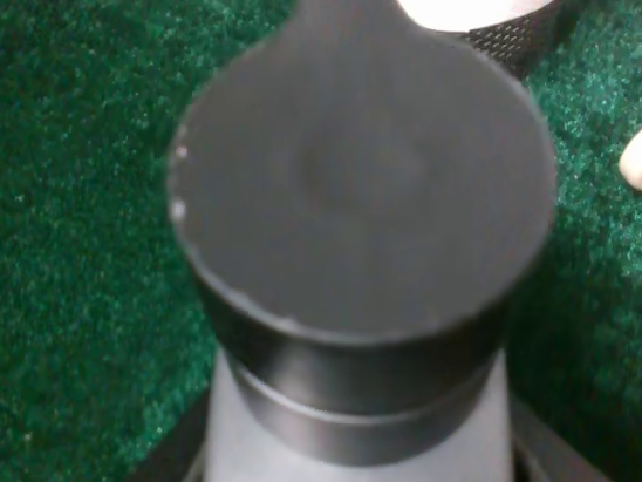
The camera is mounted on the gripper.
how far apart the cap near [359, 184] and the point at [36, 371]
15.4 cm.
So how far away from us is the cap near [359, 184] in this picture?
7.1 cm.
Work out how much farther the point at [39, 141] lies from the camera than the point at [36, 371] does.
3.7 cm.
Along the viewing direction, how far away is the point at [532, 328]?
19.7 cm.
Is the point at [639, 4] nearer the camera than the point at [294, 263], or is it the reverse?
The point at [294, 263].
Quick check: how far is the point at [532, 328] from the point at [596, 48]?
11.1 cm.
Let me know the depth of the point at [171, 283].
20.8 cm.
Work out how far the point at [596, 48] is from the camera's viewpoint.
24.9 cm.
